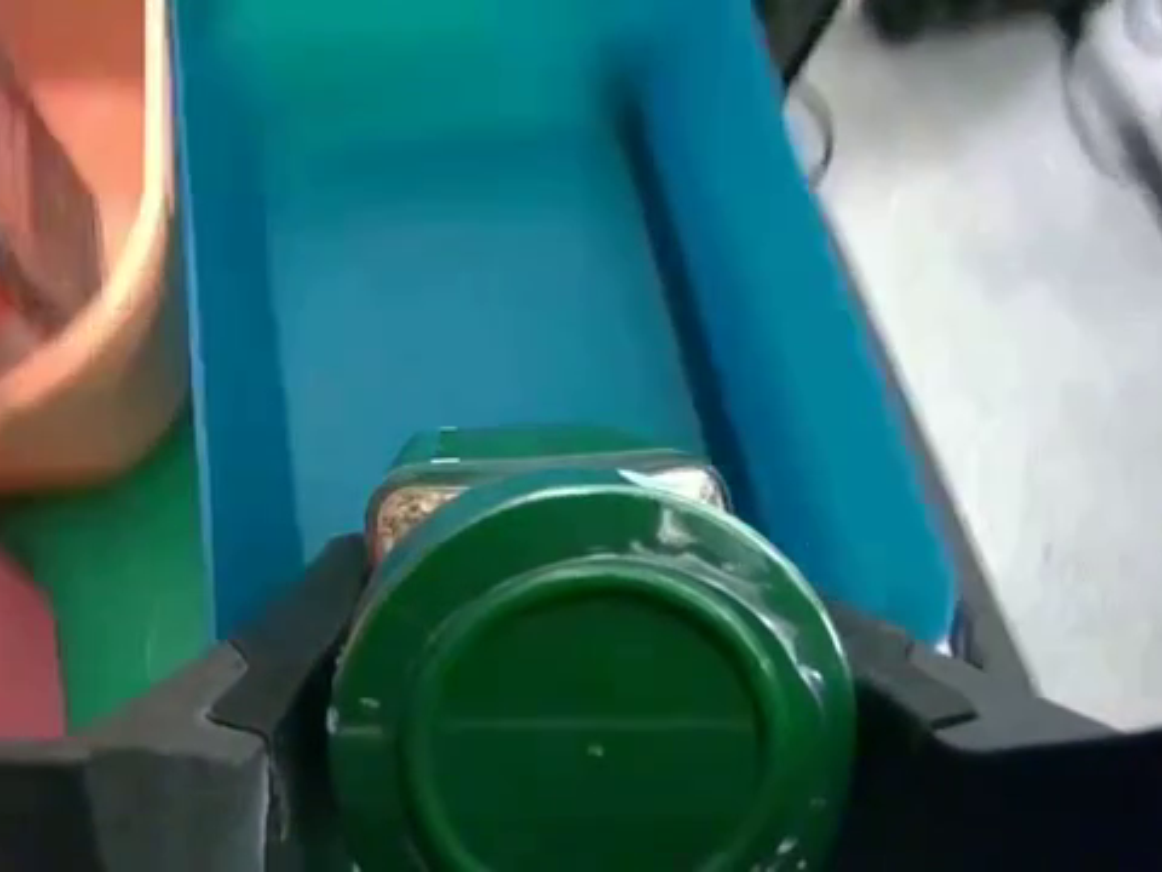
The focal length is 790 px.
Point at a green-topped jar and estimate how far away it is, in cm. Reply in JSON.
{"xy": [587, 703], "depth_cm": 5.7}
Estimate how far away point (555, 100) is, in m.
0.23
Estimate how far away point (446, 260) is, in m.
0.23
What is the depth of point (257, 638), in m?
0.07
